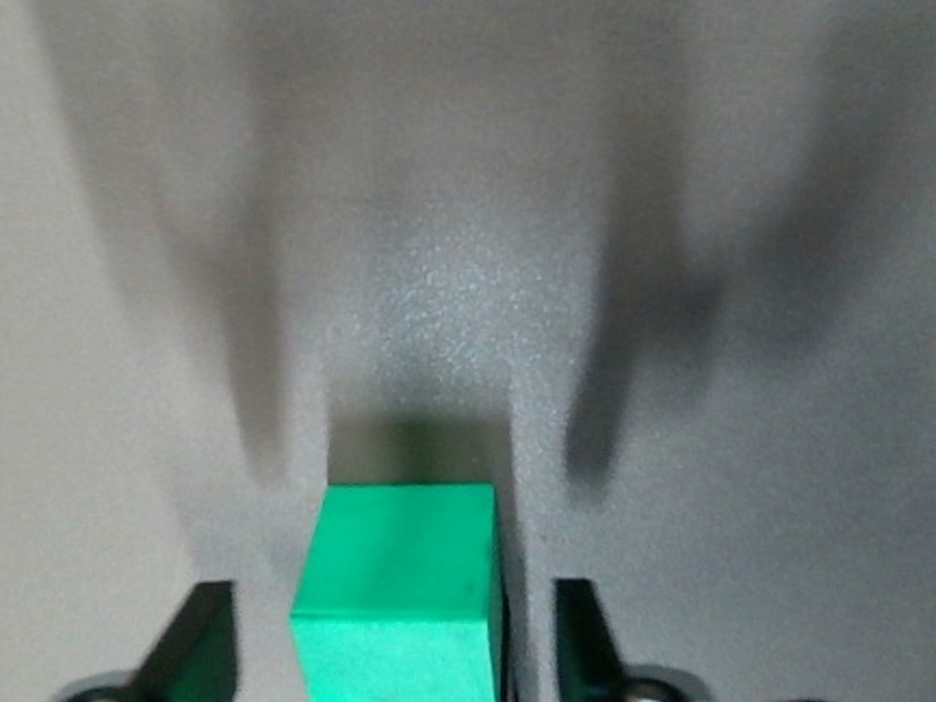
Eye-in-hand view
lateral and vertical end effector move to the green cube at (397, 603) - 0.2 centimeters to the right, then 1.0 centimeters up
